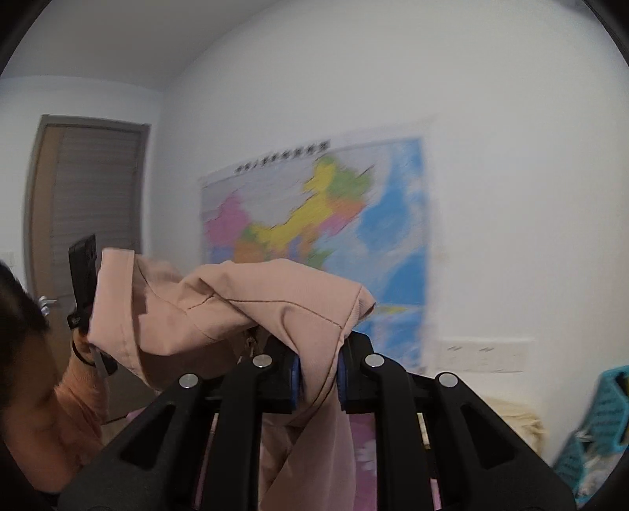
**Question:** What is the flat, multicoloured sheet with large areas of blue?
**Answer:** It is a map hanging on the wall.

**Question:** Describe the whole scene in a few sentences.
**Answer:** A black two-jawed gripper is in front of a piece of pink fabric in a white-walled room. A person at the left edge has an arm raised near a dark device, with a grey-brown door behind. A colourful map hangs on the wall, and a teal basket sits at the right edge.

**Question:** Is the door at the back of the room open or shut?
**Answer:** The door appears to be shut.

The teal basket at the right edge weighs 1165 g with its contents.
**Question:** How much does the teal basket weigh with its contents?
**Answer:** 1165 g

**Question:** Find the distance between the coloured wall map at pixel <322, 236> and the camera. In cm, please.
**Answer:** Close to 64.6 cm.

